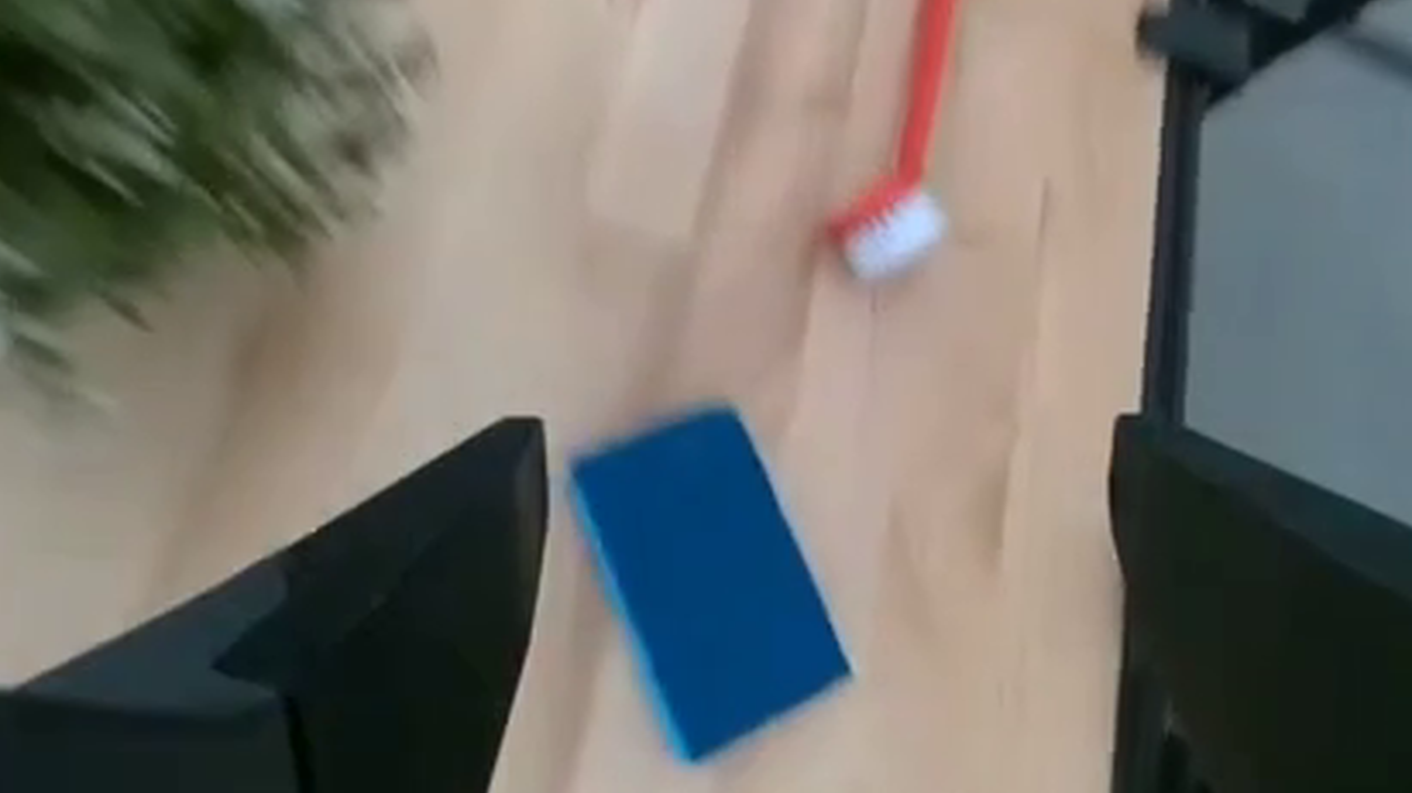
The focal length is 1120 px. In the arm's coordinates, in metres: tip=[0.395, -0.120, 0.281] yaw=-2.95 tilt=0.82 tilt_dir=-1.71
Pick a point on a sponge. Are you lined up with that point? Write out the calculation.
Sponge: at (702, 578)
Going straight down, the gripper lands at: (483, 677)
Gap right in the picture: about 0.067 m
Gap up in the picture: about 0.033 m
Picture right, in the arm's axes = (cos(yaw), sin(yaw)) = (cos(-2.95), sin(-2.95)) = (-0.982, -0.190)
Picture up, in the arm's axes = (-sin(yaw), cos(yaw)) = (0.190, -0.982)
Move = gap right * picture right + gap up * picture up = 0.067 * (-0.982, -0.190) + 0.033 * (0.190, -0.982) = (-0.060, -0.045) m
Target = tip + move = (0.395, -0.120) + (-0.060, -0.045) = (0.335, -0.165) m
Distance to move = sqrt((-0.060)^2 + (-0.045)^2) = 0.075 m
Lined up (within 0.02 m)? 0.075 >= 0.02, so no
